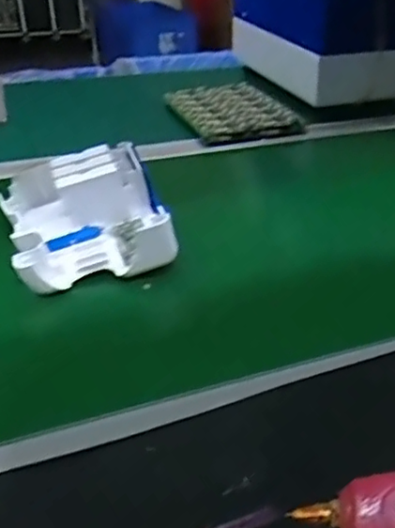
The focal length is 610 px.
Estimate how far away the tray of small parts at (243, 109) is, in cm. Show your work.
Edges: (164, 95), (304, 129)
Physical size ~ 20.8 cm
Apparent size = sqrt((304 - 164)**2 + (129 - 95)**2) = 144 px
Distance = focal length * physical size / apparent size = 610 * 20.8 / 144 = 88.1 cm
